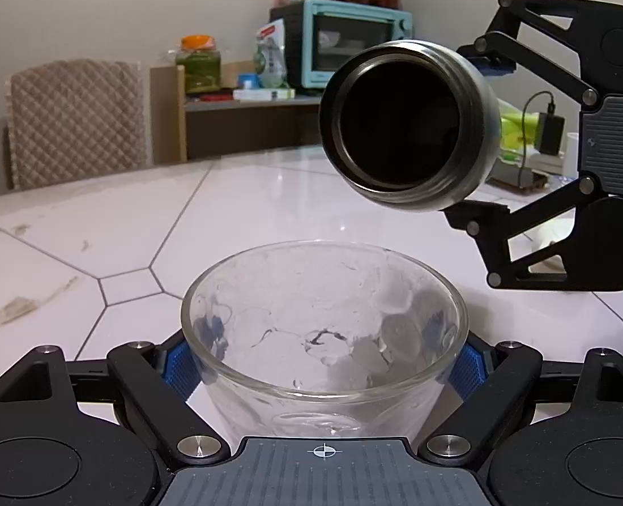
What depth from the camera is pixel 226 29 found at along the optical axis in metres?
1.288

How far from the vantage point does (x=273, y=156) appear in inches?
26.91

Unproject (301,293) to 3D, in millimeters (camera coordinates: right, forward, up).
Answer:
(-3, 141, -13)

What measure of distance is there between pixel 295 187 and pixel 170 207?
0.524 ft

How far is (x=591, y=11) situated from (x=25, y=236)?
48.8 cm

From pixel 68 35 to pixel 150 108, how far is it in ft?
1.240

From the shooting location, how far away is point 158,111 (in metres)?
1.223

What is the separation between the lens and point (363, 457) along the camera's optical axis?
6.4cm

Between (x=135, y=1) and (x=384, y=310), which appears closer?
(x=384, y=310)

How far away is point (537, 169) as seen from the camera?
2.020 ft

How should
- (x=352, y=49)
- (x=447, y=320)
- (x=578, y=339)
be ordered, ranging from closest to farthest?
(x=447, y=320) → (x=578, y=339) → (x=352, y=49)

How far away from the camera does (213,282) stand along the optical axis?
0.127m

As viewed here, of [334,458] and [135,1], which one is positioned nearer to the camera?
[334,458]

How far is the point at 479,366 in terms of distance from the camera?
10.0 cm

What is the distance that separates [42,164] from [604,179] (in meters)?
1.236

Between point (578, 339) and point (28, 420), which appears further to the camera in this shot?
point (578, 339)

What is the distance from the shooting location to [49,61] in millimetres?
1028

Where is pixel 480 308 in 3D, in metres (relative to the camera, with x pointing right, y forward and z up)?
(0.118, 0.283, -0.040)

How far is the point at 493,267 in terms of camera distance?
0.181 m

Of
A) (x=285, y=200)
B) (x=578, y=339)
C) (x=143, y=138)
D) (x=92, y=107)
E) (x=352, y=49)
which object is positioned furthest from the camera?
(x=352, y=49)

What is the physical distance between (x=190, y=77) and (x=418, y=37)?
78.9 centimetres

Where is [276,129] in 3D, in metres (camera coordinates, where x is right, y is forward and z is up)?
(-0.124, 1.453, 0.431)

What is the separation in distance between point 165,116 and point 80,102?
269 millimetres
